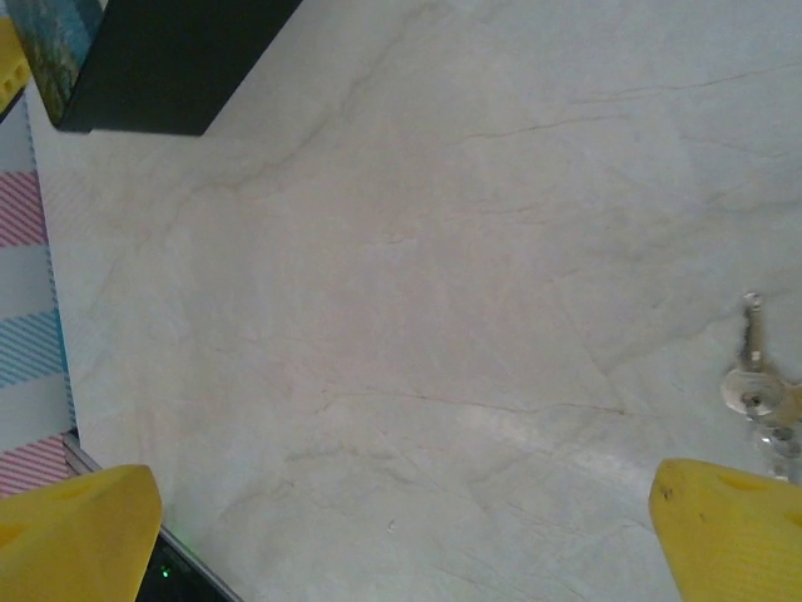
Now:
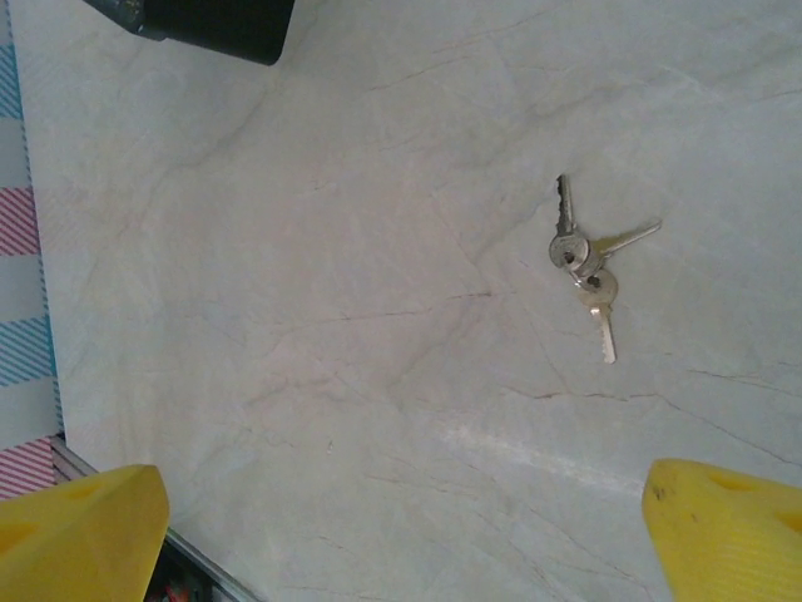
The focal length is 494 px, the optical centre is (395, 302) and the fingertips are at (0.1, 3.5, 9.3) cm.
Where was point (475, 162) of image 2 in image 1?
[620, 252]
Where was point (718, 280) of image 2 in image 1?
out of view
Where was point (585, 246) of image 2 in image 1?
[781, 390]
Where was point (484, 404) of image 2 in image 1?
[599, 531]
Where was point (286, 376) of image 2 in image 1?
[340, 441]
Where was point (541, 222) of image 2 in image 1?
[711, 344]
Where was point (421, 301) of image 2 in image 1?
[525, 400]
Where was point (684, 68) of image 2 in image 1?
out of view
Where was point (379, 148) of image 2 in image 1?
[482, 210]
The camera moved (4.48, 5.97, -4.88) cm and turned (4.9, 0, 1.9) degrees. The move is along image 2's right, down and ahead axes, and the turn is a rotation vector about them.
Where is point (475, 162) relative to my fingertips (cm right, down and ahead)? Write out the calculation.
Match in image 1: (620, 252)
Lens distortion: small
Corrected for the turn = (620, 252) rotated by (-4.9, 0, -1.9) degrees = (618, 287)
Parallax in x = 618 − 475 = 143 px
Pixels from centre = 618 − 395 = 223 px
Depth = (focal length × move right − pixels from centre × move ahead) ÷ parallax = (494 × 4.48 − 223 × (-4.88)) ÷ 143 = (2213.12 − (-1088.24)) ÷ 143 = 3301.36 ÷ 143 = 23.1 cm
Right of the camera = (x − centre x) × depth ÷ focal length = (475 − 395) × 23.1 ÷ 494 = 3.7 cm
Down from the camera = (y − centre y) × depth ÷ focal length = (162 − 302) × 23.1 ÷ 494 = -6.5 cm
Offset = (right, down, depth) − fingertips = (3.7, -6.5, 23.1) − (0.1, 3.5, 9.3) = (3.6, -10.0, 13.8) cm
Is that point where the fingertips would close? no
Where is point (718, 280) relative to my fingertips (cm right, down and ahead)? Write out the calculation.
Match in image 1: out of view, so can't triangulate
Depth by eye ≈ 17.7 cm
Right of the camera = (x − centre x) × depth ÷ focal length = (718 − 395) × 17.7 ÷ 494 = 11.6 cm
Down from the camera = (y − centre y) × depth ÷ focal length = (280 − 302) × 17.7 ÷ 494 = -0.8 cm
Offset = (right, down, depth) − fingertips = (11.6, -0.8, 17.7) − (0.1, 3.5, 9.3) = (11.5, -4.3, 8.4) cm
Is that point where the fingertips would close? no
